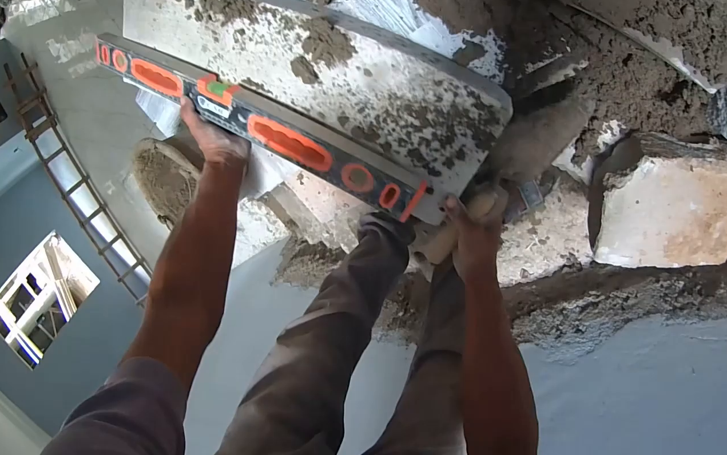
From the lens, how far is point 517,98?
424 millimetres

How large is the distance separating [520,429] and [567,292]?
0.517 m

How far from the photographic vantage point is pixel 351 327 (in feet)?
1.915

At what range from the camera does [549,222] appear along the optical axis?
728 millimetres

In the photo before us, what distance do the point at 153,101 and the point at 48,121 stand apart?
4948 mm

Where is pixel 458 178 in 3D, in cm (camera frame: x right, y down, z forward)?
(11.8, -6.1, 42.5)

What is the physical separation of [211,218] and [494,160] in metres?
0.354

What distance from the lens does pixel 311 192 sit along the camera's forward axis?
0.782m

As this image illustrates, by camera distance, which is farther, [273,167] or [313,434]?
[273,167]

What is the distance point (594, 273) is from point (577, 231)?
0.114m

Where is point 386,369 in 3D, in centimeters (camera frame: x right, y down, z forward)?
(6.2, 36.7, 85.9)

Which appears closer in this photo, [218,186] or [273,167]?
[218,186]

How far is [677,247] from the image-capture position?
1.313 ft

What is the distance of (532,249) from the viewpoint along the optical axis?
78.1 centimetres

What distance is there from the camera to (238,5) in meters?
0.351

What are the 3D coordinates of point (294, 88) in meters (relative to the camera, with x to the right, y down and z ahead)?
(-0.086, -0.176, 0.416)

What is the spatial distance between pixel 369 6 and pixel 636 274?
72.8 cm

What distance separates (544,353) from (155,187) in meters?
0.928

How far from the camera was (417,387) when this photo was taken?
0.475 m

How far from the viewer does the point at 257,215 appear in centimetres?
285.6
